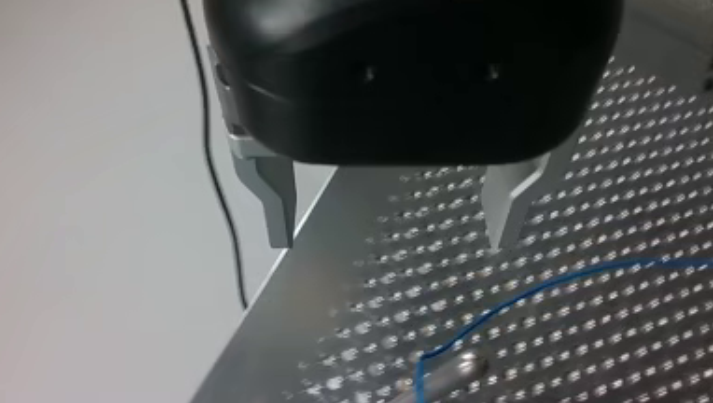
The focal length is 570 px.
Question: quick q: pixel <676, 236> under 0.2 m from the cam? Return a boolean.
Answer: False

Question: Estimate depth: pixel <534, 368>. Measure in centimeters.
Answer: 38.5

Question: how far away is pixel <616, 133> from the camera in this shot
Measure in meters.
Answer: 0.488

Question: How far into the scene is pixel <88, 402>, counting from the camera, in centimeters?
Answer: 33.5

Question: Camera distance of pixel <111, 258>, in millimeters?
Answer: 379

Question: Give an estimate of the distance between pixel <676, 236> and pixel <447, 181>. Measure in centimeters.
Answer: 18.6

